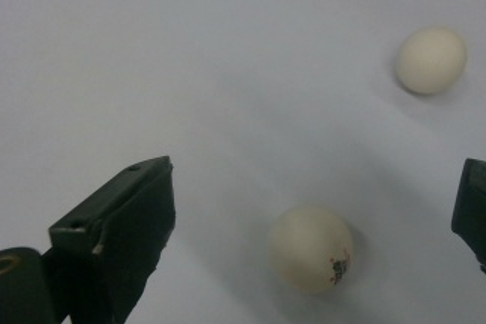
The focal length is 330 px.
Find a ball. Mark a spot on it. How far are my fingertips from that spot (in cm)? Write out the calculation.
Where the fingertips would meet: at (305, 174), depth ≈ 11.2 cm
Ball: at (309, 234), depth ≈ 14.1 cm
Ahead = object depth - fingertip depth = 14.1 - 11.2 = 2.9 cm
Right of the fingertips ≈ 0.4 cm
Down from the fingertips ≈ 2.8 cm
Distance = √(ahead² + right² + down²) = √(2.9² + 0.4² + 2.8²) = 4.1 cm
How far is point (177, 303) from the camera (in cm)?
16.3
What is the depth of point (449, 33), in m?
0.19
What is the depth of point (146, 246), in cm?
7.5
